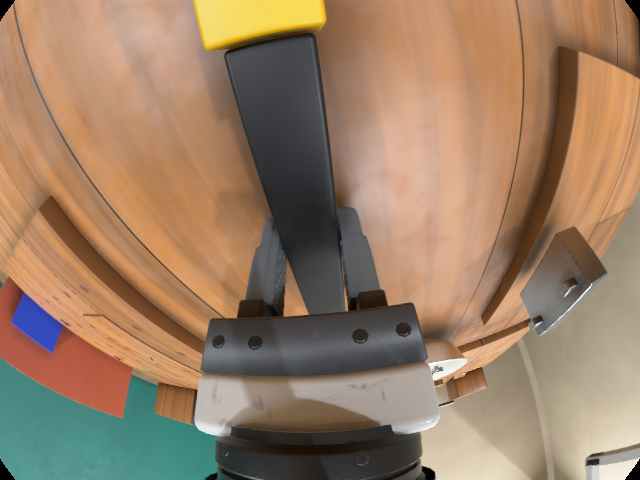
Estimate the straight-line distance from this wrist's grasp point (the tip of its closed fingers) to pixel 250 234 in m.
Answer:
0.04

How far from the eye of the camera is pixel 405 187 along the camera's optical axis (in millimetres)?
126

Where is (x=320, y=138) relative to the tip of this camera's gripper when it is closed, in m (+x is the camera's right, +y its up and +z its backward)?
(0.005, 0.024, 0.057)

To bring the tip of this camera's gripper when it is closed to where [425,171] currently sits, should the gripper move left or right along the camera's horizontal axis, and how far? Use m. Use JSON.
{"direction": "right", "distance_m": 0.064}

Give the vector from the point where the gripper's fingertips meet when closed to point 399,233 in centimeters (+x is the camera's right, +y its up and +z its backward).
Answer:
(5.8, -0.5, -2.2)

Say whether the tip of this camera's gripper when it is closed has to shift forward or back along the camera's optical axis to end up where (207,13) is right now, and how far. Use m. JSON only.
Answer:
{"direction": "back", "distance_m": 0.095}

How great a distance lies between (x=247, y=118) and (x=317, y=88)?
0.02 meters

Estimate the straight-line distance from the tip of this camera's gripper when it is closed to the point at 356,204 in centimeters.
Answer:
2.9

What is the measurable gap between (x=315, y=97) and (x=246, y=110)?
0.072 ft

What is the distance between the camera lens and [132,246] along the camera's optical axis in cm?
15.2

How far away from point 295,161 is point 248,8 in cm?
5.3

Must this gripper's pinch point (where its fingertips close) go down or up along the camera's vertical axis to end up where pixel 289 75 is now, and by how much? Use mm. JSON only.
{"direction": "up", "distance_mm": 39}

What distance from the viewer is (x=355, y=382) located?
5.3 centimetres

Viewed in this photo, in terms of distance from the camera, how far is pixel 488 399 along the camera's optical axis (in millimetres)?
1264

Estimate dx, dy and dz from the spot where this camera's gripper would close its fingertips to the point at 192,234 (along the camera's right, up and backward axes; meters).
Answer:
(-0.084, -0.006, -0.016)

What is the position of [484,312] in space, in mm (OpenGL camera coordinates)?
(233, -103, -263)

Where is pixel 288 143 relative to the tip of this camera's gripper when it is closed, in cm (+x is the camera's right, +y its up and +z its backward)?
(-0.6, 2.3, 5.7)

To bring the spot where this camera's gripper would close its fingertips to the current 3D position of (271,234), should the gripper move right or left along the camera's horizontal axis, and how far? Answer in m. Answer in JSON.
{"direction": "left", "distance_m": 0.019}

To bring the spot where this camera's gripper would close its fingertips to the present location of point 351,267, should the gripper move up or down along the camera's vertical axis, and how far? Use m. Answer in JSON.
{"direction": "down", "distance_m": 0.021}

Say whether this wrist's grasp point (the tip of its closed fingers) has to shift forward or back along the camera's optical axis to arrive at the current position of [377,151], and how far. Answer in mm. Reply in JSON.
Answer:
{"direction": "back", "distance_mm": 19}
